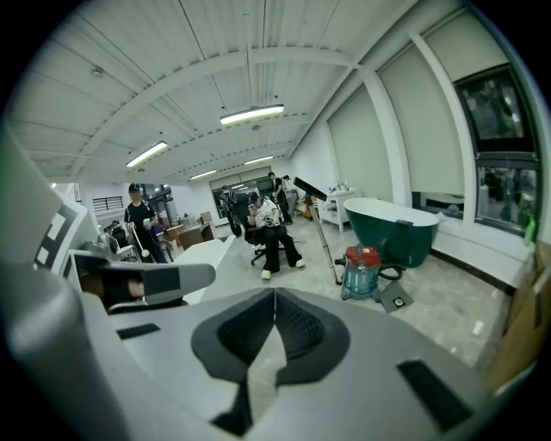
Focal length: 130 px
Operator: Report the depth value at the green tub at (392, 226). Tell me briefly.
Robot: The camera is 109 cm from the green tub at (392, 226).
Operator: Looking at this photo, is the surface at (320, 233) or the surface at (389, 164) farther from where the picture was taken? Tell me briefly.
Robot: The surface at (389, 164) is further away.
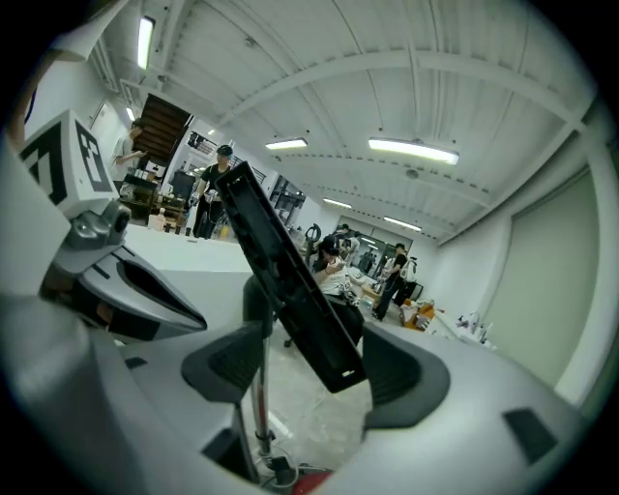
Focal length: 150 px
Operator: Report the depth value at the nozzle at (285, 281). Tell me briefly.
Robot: The camera is 13 cm from the nozzle at (285, 281).
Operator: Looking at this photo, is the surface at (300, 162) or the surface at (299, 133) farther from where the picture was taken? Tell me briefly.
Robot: The surface at (300, 162) is further away.
